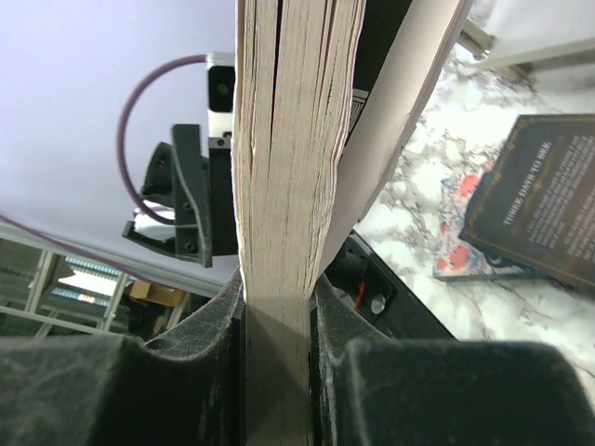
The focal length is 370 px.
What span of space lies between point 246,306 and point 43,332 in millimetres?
2927

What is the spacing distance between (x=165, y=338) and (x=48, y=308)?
3.01 m

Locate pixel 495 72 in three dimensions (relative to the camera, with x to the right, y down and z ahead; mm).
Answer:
(267, -209, 492)

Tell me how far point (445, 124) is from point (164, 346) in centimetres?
57.2

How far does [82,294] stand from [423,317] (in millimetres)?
2727

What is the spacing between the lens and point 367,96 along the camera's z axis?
0.364ft

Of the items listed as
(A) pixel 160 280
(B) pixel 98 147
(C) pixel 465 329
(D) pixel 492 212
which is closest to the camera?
(D) pixel 492 212

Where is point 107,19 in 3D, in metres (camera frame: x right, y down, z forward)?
(-0.344, -0.368, 0.640)

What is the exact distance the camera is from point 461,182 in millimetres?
442

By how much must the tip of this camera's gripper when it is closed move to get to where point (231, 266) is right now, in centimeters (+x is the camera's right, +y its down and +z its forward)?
(-15.3, 7.5, 69.8)

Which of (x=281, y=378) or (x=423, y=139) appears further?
(x=423, y=139)

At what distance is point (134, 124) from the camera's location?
71.1 centimetres

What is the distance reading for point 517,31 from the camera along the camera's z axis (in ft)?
1.28

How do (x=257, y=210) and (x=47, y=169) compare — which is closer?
(x=257, y=210)

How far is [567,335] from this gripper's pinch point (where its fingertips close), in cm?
29.0

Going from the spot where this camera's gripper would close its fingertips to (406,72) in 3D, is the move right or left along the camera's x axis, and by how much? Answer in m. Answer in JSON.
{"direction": "right", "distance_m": 0.038}

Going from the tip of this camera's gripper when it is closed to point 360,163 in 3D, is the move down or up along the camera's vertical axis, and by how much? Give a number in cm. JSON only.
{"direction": "up", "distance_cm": 3.9}

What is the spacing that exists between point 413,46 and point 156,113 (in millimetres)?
705

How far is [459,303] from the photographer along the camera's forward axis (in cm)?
41.8

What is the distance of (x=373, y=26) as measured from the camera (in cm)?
10.7

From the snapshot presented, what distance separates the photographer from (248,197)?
0.317 ft

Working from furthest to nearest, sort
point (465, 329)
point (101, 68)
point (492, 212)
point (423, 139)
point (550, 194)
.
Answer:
point (101, 68) → point (423, 139) → point (465, 329) → point (492, 212) → point (550, 194)

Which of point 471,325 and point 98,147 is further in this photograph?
point 98,147

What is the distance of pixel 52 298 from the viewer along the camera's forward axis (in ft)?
8.21

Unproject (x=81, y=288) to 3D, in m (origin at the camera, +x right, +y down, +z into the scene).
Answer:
(-1.554, 0.447, 2.560)

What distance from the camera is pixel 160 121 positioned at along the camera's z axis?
721mm

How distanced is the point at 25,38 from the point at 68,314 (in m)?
2.41
